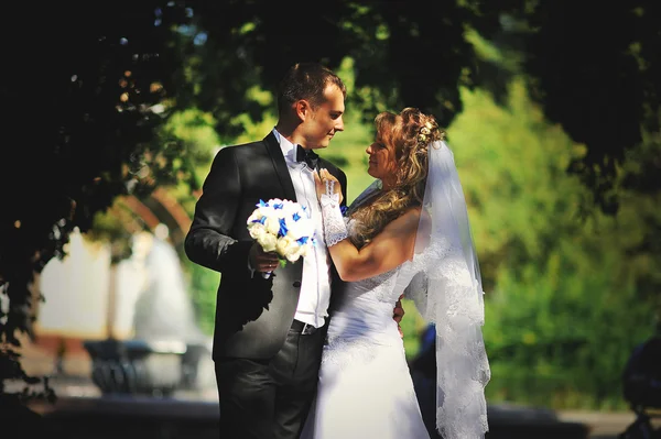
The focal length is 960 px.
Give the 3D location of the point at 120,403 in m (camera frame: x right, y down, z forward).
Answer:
(-2.71, 2.38, 12.43)

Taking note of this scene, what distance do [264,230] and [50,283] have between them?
2988 cm

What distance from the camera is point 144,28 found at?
22.3 feet

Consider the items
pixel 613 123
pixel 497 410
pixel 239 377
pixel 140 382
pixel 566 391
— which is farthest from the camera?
pixel 566 391

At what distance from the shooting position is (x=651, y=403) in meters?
9.52

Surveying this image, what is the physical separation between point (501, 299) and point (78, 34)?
1785 cm

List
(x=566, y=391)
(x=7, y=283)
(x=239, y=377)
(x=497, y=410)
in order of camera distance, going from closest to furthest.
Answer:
1. (x=239, y=377)
2. (x=7, y=283)
3. (x=497, y=410)
4. (x=566, y=391)

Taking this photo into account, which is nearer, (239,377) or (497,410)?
(239,377)

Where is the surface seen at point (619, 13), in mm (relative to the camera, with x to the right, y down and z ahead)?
(2382, -1697, 7922)

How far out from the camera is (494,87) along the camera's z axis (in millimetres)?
12656

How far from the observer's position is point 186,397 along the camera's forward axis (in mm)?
16766

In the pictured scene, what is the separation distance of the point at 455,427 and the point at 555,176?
18495mm

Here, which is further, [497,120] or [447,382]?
[497,120]

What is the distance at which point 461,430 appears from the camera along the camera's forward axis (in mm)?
5031

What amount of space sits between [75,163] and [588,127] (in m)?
4.27

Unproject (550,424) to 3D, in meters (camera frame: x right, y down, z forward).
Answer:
(2.79, 2.61, 12.23)

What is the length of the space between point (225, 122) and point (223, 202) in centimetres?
517

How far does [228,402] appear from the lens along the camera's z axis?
14.3ft

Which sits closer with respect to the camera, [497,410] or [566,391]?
[497,410]

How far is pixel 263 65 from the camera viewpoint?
8117mm

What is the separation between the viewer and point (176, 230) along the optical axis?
2547cm

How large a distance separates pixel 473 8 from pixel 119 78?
3937 millimetres

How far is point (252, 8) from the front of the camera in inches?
318
